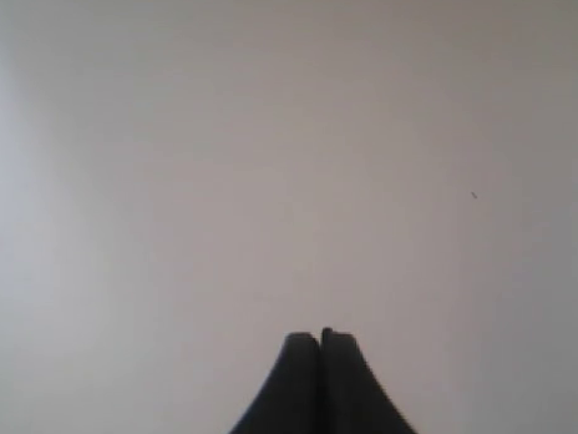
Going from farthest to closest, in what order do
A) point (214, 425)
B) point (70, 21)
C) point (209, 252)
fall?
point (70, 21)
point (209, 252)
point (214, 425)

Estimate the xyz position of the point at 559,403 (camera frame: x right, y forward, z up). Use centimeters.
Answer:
(13.9, 31.3, -9.5)

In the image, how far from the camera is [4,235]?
0.396 m

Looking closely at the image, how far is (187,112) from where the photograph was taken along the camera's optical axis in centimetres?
46.9

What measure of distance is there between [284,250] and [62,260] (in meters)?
0.136

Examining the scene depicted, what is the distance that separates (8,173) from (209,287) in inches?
6.87

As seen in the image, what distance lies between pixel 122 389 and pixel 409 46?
0.356 metres

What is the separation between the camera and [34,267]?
1.245 ft

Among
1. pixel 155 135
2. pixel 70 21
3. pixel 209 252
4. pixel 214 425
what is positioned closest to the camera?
pixel 214 425

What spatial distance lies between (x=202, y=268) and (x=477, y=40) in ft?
1.033

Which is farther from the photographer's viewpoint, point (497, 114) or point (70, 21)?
point (70, 21)

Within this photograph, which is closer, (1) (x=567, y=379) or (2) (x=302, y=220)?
(1) (x=567, y=379)

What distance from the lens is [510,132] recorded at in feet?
1.461

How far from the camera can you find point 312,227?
0.393 meters

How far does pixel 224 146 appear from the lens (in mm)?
444

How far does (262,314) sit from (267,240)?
0.054m

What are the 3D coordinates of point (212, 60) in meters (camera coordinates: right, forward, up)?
(-0.063, 0.512, 0.130)

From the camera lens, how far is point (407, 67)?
0.498 m

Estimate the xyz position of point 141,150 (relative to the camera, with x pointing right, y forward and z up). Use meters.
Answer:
(-0.105, 0.443, 0.048)

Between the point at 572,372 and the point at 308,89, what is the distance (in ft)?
0.915

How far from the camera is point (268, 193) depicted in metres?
0.413

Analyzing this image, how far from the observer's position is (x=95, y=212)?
1.334ft

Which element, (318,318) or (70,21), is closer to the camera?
(318,318)
